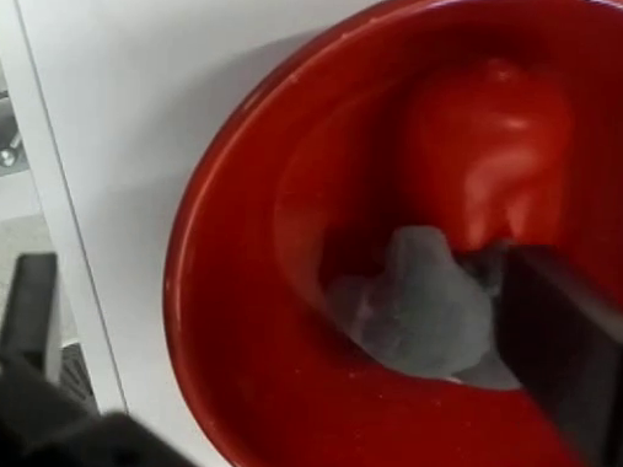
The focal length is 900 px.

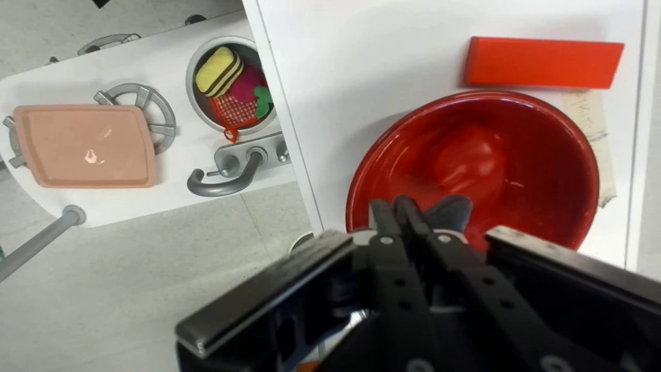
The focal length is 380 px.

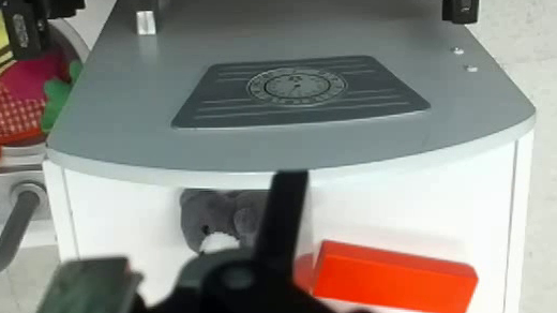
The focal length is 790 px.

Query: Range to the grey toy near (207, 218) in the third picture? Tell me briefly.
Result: Close to 396 mm.
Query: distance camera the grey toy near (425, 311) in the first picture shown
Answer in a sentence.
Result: It's about 251 mm away.
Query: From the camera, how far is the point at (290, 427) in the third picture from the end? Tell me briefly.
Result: About 270 mm from the camera.
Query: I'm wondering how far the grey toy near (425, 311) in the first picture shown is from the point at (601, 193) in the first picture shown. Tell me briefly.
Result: Close to 68 mm.
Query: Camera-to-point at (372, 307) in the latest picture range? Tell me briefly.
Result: Close to 458 mm.
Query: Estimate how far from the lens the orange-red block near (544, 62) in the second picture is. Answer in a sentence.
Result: I'd say 240 mm.
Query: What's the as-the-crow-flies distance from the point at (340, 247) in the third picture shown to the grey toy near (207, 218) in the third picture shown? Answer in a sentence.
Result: My estimate is 83 mm.
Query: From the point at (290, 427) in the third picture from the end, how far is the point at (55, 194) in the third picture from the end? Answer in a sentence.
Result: The distance is about 97 mm.
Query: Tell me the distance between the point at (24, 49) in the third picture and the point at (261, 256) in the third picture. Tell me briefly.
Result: ~378 mm
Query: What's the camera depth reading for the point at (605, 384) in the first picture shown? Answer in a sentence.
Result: The point at (605, 384) in the first picture shown sits about 145 mm away.
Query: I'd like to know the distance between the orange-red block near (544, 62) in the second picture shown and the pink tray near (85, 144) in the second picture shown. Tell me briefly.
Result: roughly 684 mm
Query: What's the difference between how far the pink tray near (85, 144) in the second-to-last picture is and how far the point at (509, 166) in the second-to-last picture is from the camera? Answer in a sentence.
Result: The pink tray near (85, 144) in the second-to-last picture is 371 mm farther back.
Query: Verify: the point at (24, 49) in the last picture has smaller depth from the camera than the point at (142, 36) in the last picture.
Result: yes
